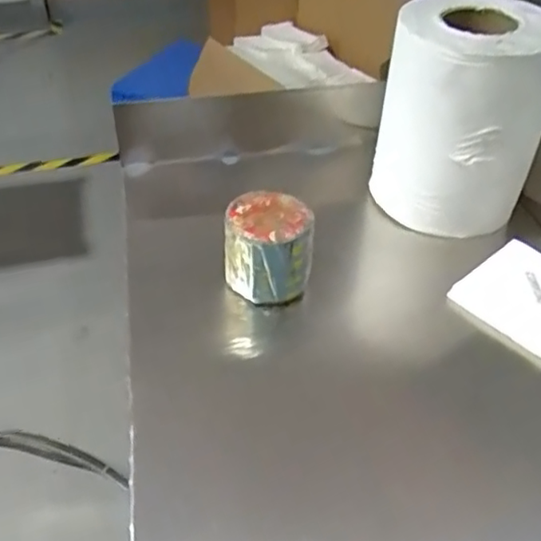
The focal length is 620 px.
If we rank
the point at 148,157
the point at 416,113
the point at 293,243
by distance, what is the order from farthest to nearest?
the point at 148,157, the point at 416,113, the point at 293,243

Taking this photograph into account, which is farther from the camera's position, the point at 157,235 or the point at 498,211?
the point at 157,235

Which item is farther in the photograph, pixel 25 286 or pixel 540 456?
pixel 25 286

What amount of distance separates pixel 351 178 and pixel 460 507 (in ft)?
1.621

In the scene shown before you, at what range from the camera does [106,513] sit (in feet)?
4.579

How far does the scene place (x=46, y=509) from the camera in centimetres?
141.9

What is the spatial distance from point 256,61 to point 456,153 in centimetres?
170.8

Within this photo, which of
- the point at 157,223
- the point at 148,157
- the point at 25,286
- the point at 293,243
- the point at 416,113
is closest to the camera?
the point at 293,243

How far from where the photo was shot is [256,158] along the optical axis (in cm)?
86.3

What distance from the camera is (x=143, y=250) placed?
0.955 metres

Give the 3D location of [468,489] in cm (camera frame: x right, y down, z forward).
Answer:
(27.2, 30.0, 90.3)

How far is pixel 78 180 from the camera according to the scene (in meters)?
2.432

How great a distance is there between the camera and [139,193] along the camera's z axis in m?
0.873

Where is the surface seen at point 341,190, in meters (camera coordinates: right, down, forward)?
(0.112, -0.128, 0.984)

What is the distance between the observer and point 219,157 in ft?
2.797

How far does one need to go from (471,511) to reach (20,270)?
58.93 inches

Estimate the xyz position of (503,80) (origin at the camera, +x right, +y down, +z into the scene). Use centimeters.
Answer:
(22.6, -18.5, 60.7)

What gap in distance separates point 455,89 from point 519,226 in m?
0.233

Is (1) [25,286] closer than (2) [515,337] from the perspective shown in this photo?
No

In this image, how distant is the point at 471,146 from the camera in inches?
26.15

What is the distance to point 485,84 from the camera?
61.1 cm

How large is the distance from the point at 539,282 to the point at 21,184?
7.082ft

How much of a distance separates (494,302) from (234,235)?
0.282 metres
